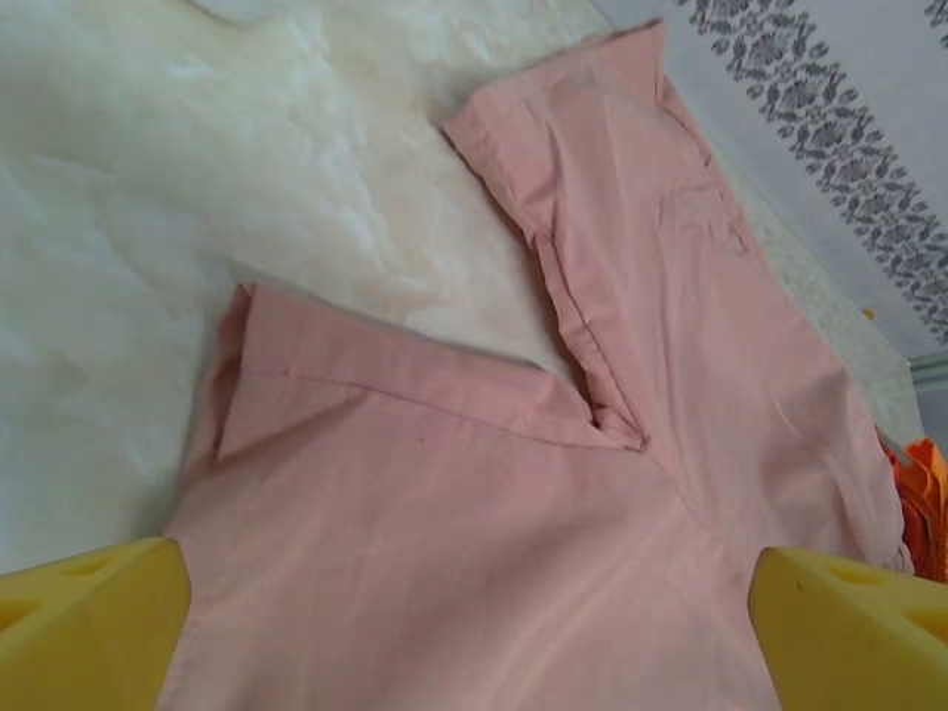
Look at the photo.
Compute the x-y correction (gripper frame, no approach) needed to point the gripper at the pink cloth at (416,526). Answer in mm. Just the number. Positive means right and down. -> (-20, 84)
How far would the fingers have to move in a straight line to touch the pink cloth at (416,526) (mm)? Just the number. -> 135
